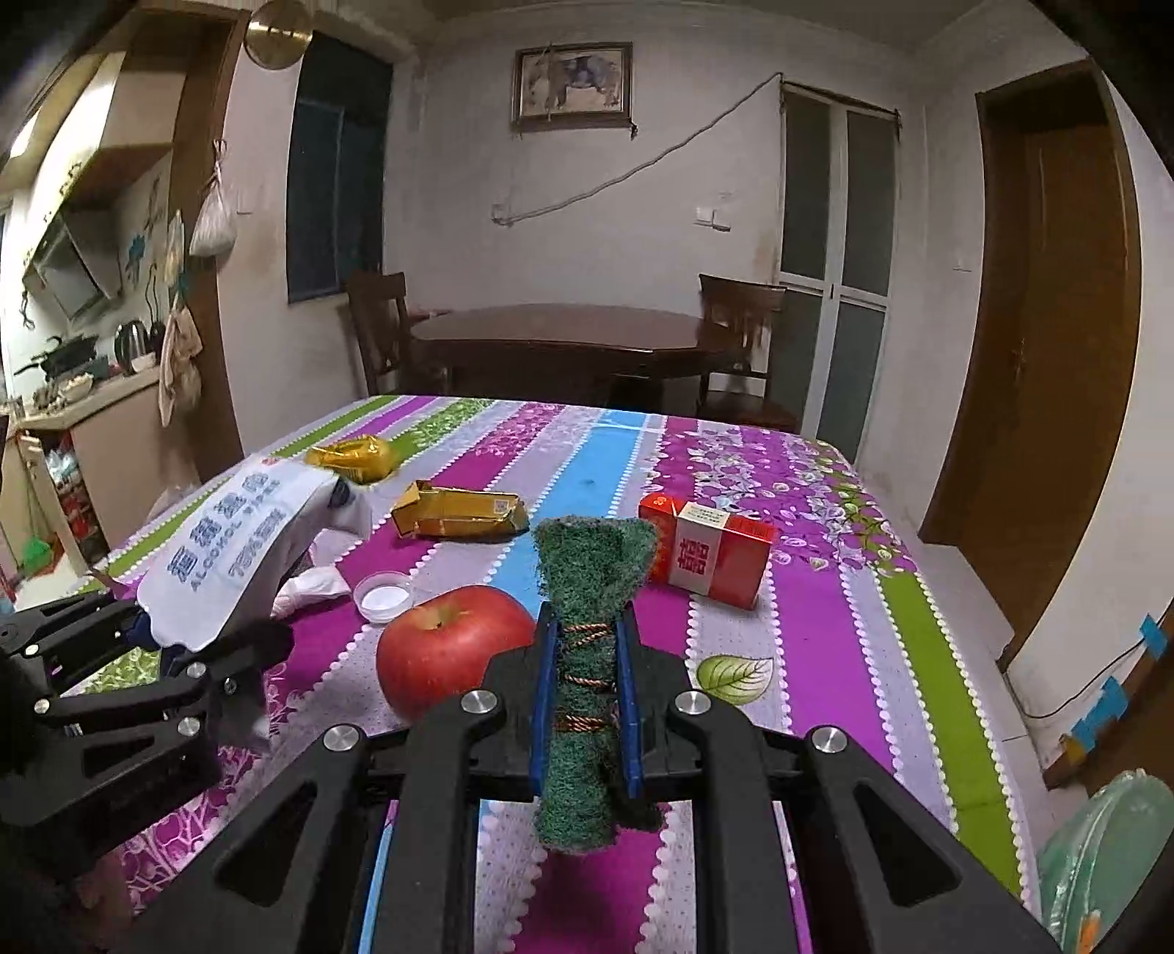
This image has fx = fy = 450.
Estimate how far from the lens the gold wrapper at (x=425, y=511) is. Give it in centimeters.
33.1 cm
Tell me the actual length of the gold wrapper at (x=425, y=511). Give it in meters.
0.106 m
